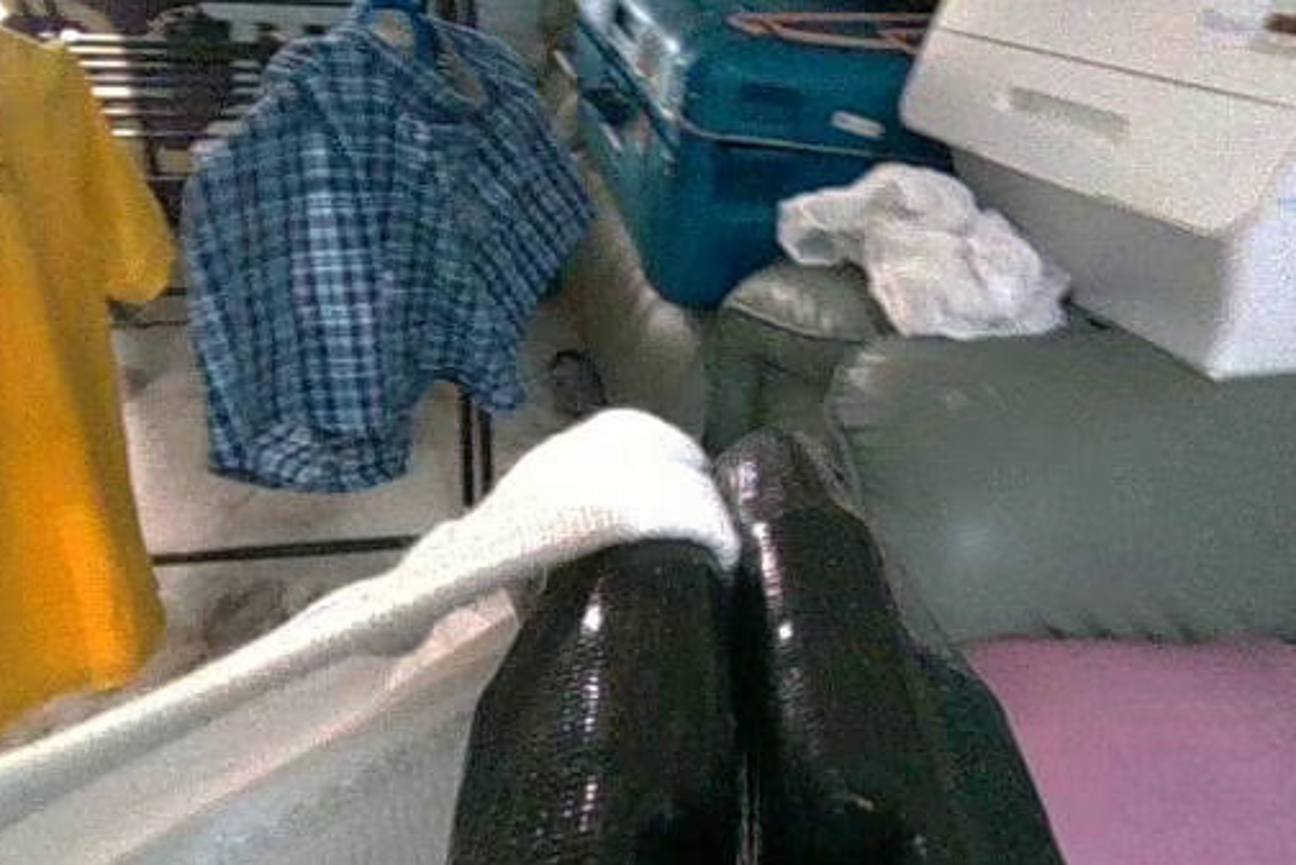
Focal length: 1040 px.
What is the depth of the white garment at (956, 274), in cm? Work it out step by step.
Actual span ~ 19.9 cm
Endpoints: (831, 189), (1041, 333)
Apparent span = sqrt((1041 - 831)**2 + (333 - 189)**2) = 255 px
Distance from the camera = focal length * actual span / apparent span = 1040 * 19.9 / 255 = 81.2 cm
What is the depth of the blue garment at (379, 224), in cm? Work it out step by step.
Actual span ~ 37.1 cm
Endpoints: (281, 487), (453, 28)
Apparent span = sqrt((453 - 281)**2 + (487 - 28)**2) = 490 px
Distance from the camera = focal length * actual span / apparent span = 1040 * 37.1 / 490 = 78.7 cm
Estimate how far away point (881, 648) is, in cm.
6.6
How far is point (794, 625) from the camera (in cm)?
6.7
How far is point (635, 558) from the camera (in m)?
0.07
